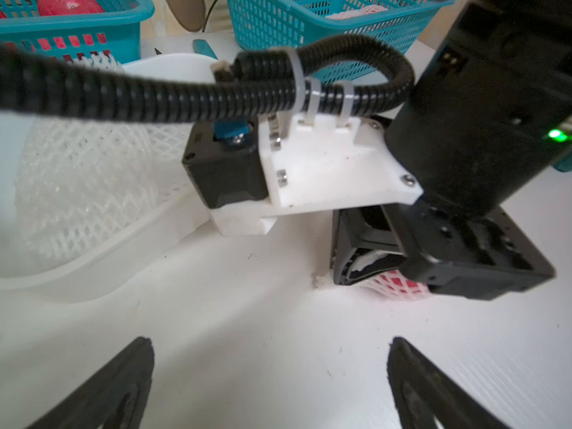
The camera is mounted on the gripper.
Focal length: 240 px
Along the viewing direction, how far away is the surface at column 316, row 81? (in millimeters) 75 mm, roughly.
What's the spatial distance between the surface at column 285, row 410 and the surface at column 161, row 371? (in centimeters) Best guess: 8.4 cm.
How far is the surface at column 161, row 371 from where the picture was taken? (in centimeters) Close to 15.3 cm.
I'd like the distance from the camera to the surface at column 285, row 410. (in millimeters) Approximately 156 mm.
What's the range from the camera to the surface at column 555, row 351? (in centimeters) Estimated at 21.6 cm.
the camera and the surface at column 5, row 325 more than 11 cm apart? yes
